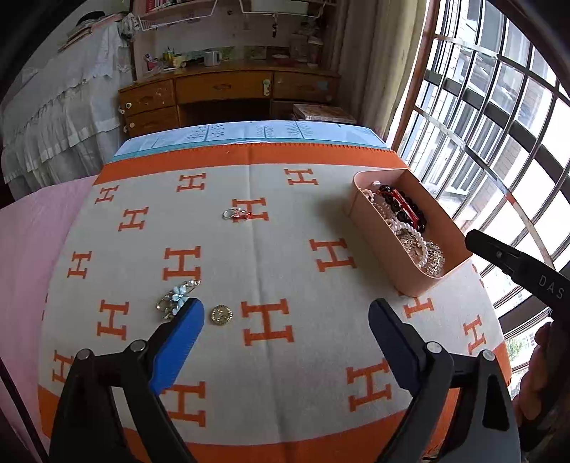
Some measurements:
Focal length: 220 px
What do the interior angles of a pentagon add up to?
540 degrees

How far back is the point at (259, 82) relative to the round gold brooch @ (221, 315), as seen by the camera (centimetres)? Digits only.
66.9

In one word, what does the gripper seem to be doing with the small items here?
Sorting

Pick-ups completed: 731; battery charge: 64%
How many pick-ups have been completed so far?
731 pick-ups have been completed.

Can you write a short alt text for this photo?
A gripper reaches over an orange-and-cream cloth with a few pieces of jewelry and an open box on it.

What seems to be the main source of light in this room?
Daylight from the window

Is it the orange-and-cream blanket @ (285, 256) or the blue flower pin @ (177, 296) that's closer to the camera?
blue flower pin

